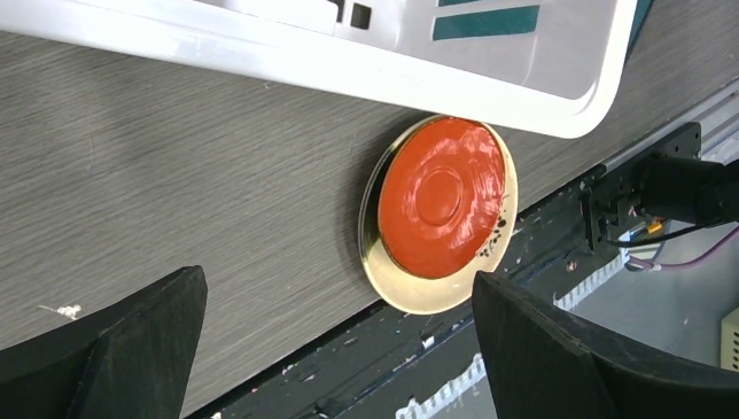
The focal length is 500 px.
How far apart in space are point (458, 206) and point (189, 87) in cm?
20.9

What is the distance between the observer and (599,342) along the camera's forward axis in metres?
0.088

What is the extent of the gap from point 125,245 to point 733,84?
0.683 meters

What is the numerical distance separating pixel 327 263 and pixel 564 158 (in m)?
0.252

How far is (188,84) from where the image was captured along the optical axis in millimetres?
269

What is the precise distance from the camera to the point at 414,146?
33.7cm

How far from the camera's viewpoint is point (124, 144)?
0.257m

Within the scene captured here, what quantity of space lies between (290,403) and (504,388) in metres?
0.266

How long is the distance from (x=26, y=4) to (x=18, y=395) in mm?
87

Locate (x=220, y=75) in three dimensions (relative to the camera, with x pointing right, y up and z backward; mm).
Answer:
(-84, 76, -278)

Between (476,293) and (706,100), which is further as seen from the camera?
(706,100)

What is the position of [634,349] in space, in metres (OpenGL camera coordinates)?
(0.045, -0.024, -0.086)

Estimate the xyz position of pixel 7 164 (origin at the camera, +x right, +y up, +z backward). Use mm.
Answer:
(-175, 22, -230)

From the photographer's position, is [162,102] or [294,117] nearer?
[162,102]

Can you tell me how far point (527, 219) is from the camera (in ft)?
1.476

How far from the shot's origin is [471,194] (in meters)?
0.382

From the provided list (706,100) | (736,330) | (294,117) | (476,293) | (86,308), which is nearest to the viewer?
(476,293)

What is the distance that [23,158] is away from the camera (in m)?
0.233

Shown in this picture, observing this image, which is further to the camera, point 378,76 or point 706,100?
point 706,100

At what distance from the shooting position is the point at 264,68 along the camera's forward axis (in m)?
0.137

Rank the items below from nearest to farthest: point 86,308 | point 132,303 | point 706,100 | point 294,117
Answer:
point 132,303 < point 86,308 < point 294,117 < point 706,100

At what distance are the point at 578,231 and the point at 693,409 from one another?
47.0cm

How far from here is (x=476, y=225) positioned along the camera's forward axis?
1.272ft
